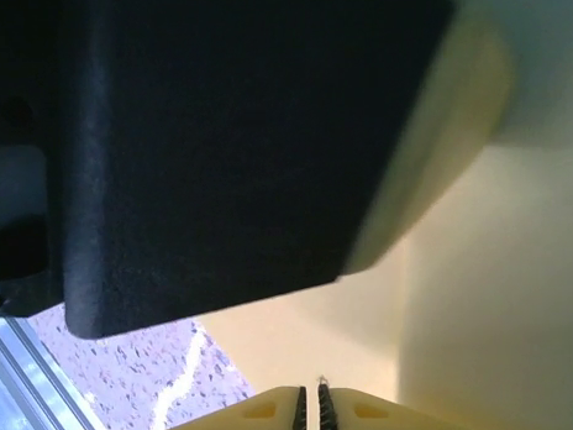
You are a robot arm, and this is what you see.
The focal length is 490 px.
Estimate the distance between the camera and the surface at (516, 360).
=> about 0.091 metres
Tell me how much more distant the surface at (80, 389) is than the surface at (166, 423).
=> about 0.038 metres
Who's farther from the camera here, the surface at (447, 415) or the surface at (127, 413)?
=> the surface at (127, 413)
